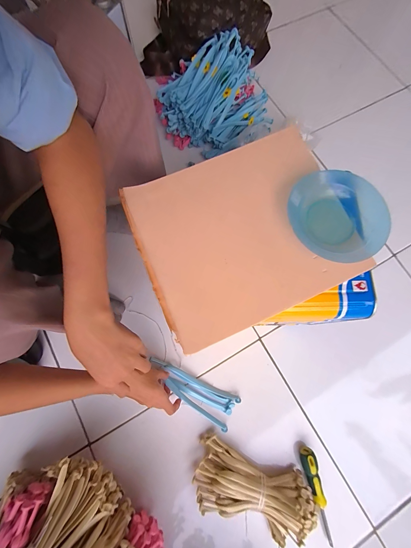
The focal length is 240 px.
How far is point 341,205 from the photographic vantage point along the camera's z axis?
0.334 m

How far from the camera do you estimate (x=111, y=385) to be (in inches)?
11.32

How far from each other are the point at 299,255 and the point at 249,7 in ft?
2.209

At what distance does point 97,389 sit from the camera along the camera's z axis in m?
0.372

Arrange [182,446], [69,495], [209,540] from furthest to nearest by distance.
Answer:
1. [209,540]
2. [182,446]
3. [69,495]

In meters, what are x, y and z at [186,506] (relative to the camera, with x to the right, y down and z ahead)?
(-0.046, 0.557, 0.572)

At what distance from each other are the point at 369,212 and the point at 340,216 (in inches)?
1.41

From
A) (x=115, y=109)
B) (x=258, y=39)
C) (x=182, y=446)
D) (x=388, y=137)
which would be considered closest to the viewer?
(x=115, y=109)

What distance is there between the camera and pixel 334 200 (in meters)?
0.334

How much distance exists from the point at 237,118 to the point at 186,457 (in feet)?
2.575

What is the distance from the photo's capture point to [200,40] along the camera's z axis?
1.963 feet

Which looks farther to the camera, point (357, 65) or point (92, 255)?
point (357, 65)

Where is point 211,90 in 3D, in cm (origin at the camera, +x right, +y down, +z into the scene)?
(1.5, -42.8, 55.8)

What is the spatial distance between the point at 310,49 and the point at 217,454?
1.280m

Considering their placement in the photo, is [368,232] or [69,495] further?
[69,495]

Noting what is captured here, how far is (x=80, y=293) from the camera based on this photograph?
10.17 inches

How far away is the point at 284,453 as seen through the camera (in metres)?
0.480

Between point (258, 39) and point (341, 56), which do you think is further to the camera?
point (341, 56)

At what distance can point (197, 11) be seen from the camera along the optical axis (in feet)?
1.889

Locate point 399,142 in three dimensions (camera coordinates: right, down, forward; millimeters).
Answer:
(665, -449, 814)

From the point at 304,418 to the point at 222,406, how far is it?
6.64 inches

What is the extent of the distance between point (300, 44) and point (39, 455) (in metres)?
1.408

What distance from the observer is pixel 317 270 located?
316mm
